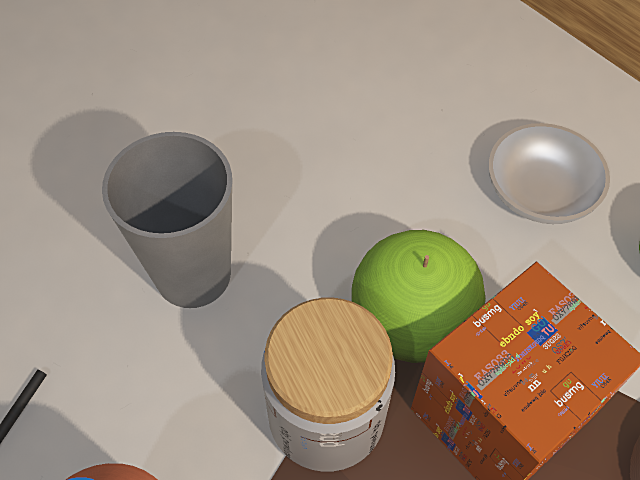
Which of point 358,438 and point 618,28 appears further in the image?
point 618,28

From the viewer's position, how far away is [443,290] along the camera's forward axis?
446 mm

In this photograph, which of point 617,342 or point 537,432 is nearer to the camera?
point 537,432

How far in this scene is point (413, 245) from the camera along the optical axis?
0.460 metres

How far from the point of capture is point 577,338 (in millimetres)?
409

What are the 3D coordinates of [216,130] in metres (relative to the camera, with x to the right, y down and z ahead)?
(-0.079, -0.084, 0.600)

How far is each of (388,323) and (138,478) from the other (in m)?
0.168

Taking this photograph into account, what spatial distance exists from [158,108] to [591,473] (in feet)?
1.318

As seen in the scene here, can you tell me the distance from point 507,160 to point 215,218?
246mm

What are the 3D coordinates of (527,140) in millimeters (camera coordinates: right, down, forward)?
(153, -73, 578)

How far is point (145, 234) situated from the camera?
0.425 metres

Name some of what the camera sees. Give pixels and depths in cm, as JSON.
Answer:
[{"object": "cup", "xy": [171, 201], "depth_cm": 50.5}, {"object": "bowl", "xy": [548, 173], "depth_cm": 57.5}]

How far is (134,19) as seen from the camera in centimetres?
66.1

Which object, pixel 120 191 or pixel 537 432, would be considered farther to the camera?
pixel 120 191

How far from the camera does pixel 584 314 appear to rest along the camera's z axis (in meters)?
0.416

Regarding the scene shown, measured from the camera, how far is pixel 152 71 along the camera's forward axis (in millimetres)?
631

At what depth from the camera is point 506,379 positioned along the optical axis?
0.397 metres
